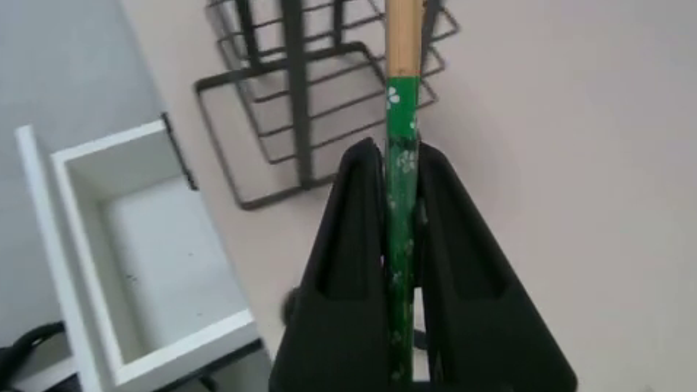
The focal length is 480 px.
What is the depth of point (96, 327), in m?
0.54
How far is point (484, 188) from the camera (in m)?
0.35
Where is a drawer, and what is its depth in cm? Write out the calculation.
Position in the image: (156, 316)
Edge pixels: (105, 137), (175, 379)
Size in pixels = √((175 − 105)² + (379 − 137)²) = 252 px
Physical size ≈ 33.8 cm
Distance = focal length × physical size / size in pixels = 480 × 33.8 / 252 = 64.4 cm
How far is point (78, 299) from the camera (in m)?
0.53
